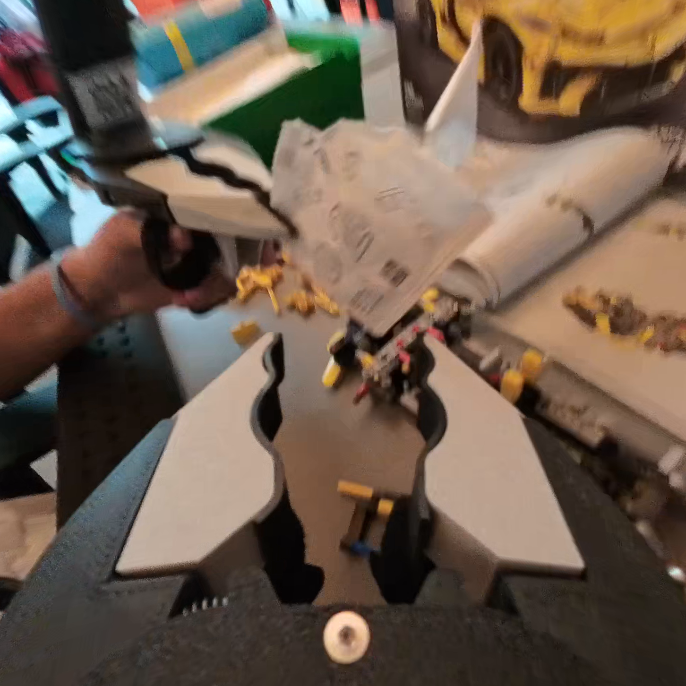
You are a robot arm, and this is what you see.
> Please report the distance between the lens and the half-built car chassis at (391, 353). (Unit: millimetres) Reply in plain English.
267mm.
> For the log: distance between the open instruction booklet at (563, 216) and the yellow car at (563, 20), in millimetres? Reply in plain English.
It's about 192mm.
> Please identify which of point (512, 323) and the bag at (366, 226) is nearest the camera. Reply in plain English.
The bag at (366, 226) is closer.
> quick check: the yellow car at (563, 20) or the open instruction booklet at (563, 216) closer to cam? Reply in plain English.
That would be the open instruction booklet.
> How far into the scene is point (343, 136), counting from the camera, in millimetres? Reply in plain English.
148mm.
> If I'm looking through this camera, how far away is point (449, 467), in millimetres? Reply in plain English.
Roughly 76mm.
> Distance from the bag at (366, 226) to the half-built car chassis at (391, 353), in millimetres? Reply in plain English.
My estimate is 123mm.
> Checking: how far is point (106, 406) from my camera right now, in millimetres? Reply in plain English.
It's about 314mm away.
